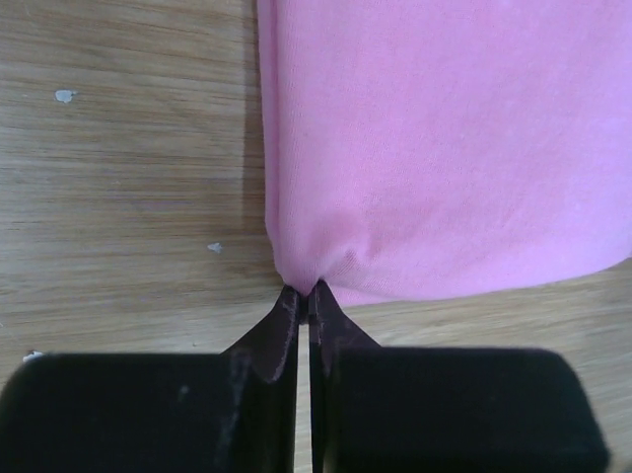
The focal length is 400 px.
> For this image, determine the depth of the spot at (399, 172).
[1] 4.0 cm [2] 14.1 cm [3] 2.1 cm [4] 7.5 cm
[2] 14.1 cm
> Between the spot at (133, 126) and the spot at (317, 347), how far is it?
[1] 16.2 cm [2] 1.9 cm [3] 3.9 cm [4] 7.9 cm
[4] 7.9 cm
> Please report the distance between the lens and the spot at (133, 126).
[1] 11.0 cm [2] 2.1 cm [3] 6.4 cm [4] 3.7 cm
[1] 11.0 cm
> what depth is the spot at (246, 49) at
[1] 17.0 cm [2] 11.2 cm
[2] 11.2 cm
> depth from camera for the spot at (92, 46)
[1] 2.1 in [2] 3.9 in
[2] 3.9 in
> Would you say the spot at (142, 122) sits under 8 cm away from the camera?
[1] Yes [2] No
[2] No
